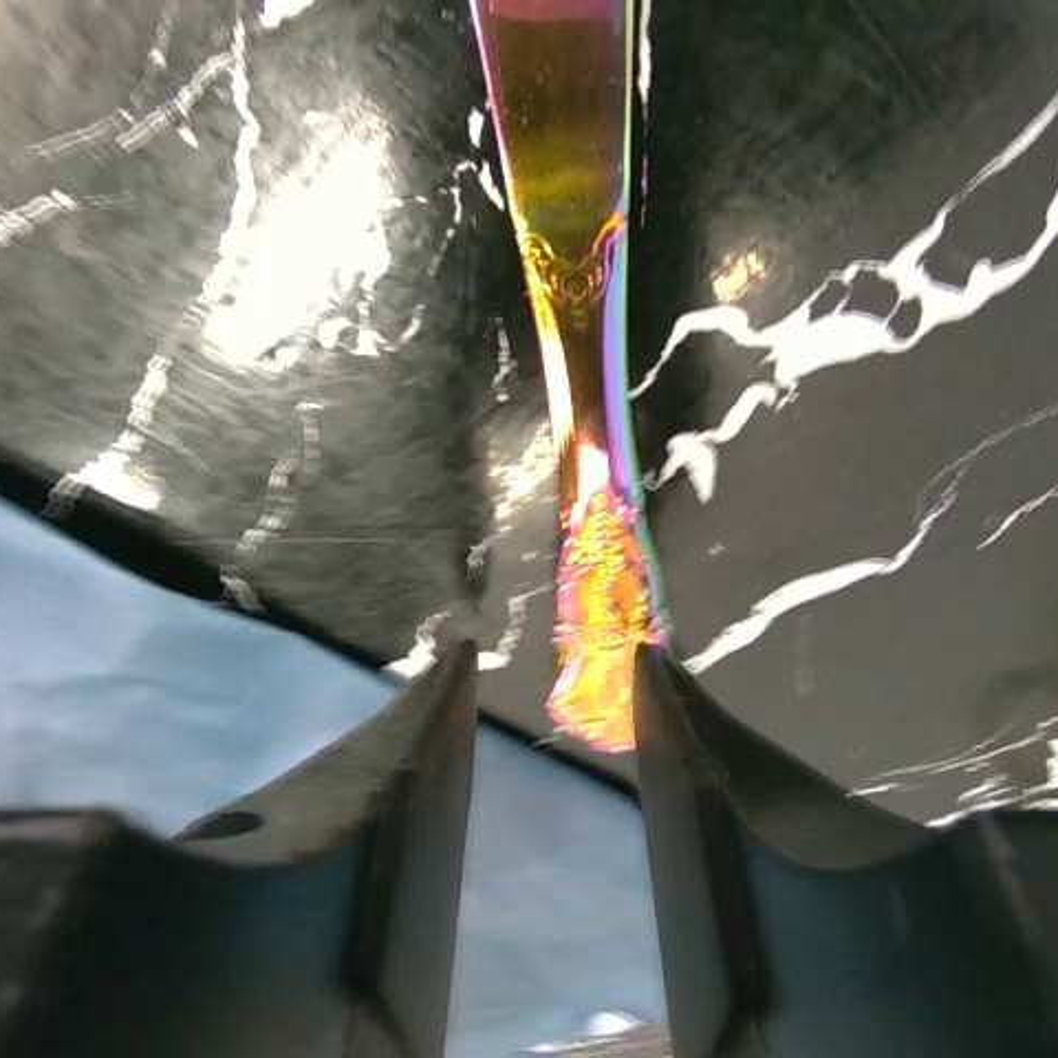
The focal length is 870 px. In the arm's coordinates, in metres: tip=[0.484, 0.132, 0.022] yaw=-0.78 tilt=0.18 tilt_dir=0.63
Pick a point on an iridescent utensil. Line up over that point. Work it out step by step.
Iridescent utensil: at (556, 56)
Spot straight below the gripper: (550, 617)
Gap right in the picture ≈ 0.003 m
Gap up in the picture ≈ 0.090 m
Picture right, in the arm's axes = (cos(yaw), sin(yaw)) = (cos(-0.78), sin(-0.78)) = (0.711, -0.703)
Picture up, in the arm's axes = (-sin(yaw), cos(yaw)) = (0.703, 0.711)
Move = gap right · picture right + gap up · picture up = 0.003 · (0.711, -0.703) + 0.090 · (0.703, 0.711) = (0.065, 0.062) m
Target = tip + move = (0.484, 0.132) + (0.065, 0.062) = (0.549, 0.194) m
Length of the move = √(0.065² + 0.062²) = 0.090 m
Already lined up (within 0.02 m)? 0.090 ≥ 0.02, so no
